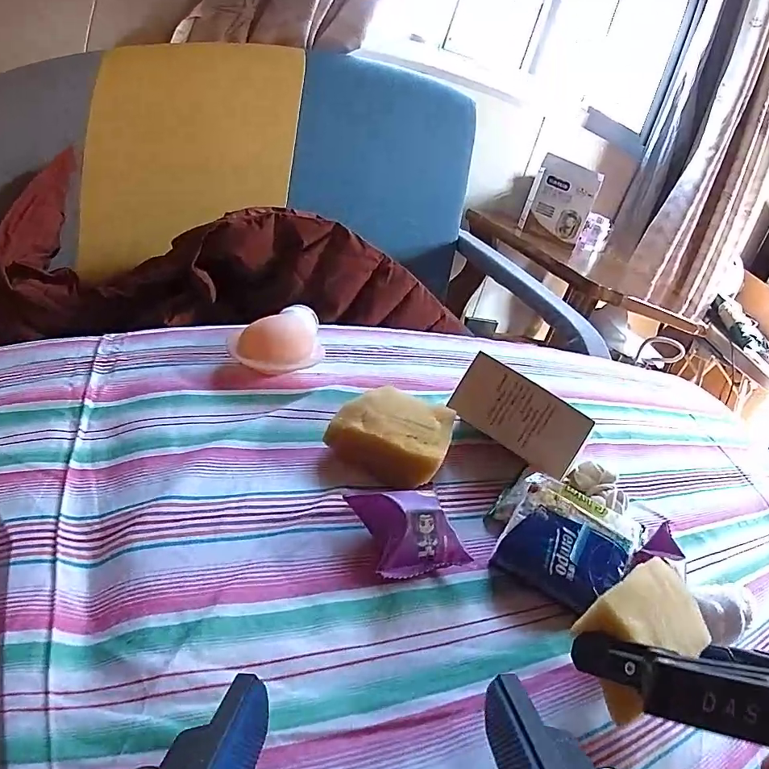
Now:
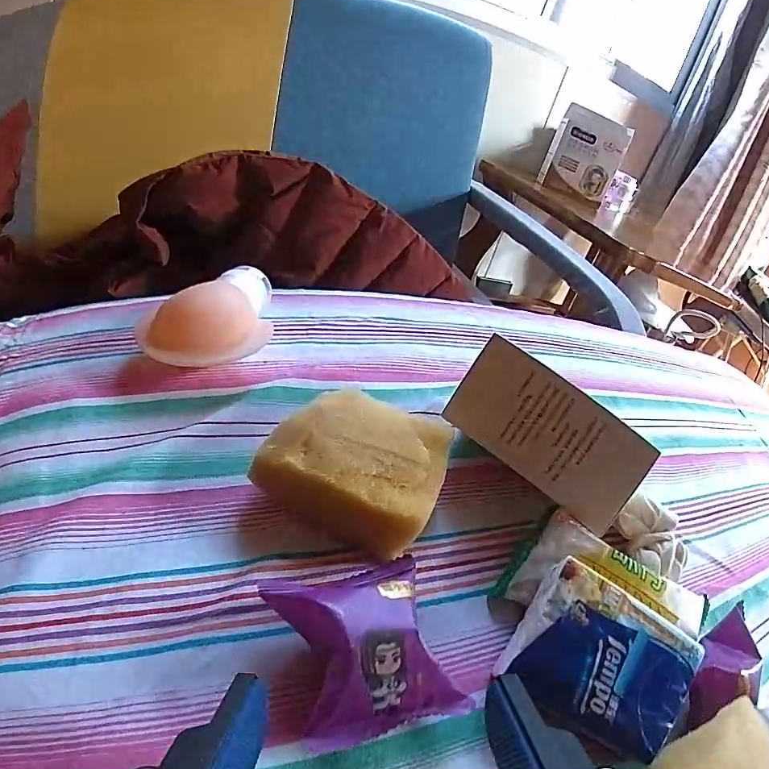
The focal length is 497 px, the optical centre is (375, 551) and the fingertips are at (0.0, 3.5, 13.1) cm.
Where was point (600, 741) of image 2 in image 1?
[566, 600]
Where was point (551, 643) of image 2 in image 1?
[525, 530]
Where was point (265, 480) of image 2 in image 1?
[336, 439]
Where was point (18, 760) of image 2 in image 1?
[175, 597]
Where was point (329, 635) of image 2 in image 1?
[389, 513]
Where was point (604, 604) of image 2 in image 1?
[558, 508]
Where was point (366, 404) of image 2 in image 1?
[398, 395]
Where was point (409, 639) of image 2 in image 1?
[438, 515]
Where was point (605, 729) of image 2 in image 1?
[567, 586]
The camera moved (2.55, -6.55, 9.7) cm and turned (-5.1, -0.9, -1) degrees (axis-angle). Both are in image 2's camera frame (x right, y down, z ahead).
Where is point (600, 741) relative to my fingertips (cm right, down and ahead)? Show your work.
Match in image 1: (566, 600)
Lens distortion: too large to triangulate
Depth by eye: about 16.4 cm
Right of the camera: about 8.5 cm
Down from the camera: about 7.2 cm
Offset = (right, down, depth) - fingertips = (8.5, 7.2, 16.4) - (0.0, 3.5, 13.1) = (8.5, 3.7, 3.3) cm
Between the fingers? no
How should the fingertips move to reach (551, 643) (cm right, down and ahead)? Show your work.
Match in image 1: (525, 530)
Lens distortion: small
Corrected for the turn = (525, 530) rotated by (5.1, 0.9, 1) degrees = (535, 488)
Shift in y = 488 - 643 = -155 px
Pixels from centre = 488 - 551 = -63 px
Depth = (focal length * move down - pixels from centre * move ahead) / shift = (497 * (-6.55) - (-63) * 9.7) / (-155) = (-3255.35 - (-611.1)) / (-155) = -2644.25 / (-155) = 17.1 cm
Right of the camera: about 6.4 cm
Down from the camera: about 3.4 cm
Offset = (right, down, depth) - fingertips = (6.4, 3.4, 17.1) - (0.0, 3.5, 13.1) = (6.4, -0.1, 4.0) cm
Between the fingers? no
